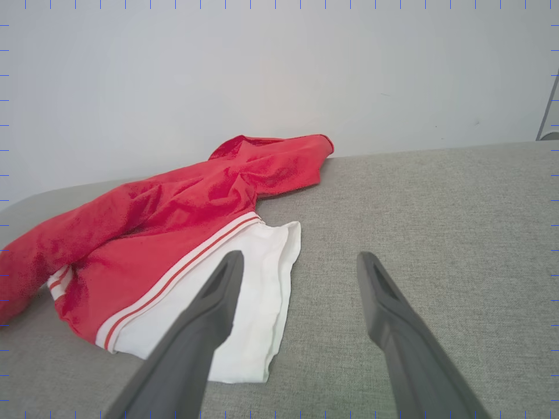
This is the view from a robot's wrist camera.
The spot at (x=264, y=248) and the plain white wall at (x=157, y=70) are 411 mm apart.
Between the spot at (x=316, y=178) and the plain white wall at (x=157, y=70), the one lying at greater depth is the plain white wall at (x=157, y=70).
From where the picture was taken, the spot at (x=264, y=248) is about 251 mm away.
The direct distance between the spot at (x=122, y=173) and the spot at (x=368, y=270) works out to 679 mm.
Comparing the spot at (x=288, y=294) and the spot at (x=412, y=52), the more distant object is the spot at (x=412, y=52).
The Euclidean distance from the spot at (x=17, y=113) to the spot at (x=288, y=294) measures 719 mm.
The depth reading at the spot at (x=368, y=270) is 94 mm.
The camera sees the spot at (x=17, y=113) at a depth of 600 mm.
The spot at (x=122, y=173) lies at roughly 651 mm from the camera.
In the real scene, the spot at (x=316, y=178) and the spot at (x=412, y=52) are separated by 267 mm, point to point.
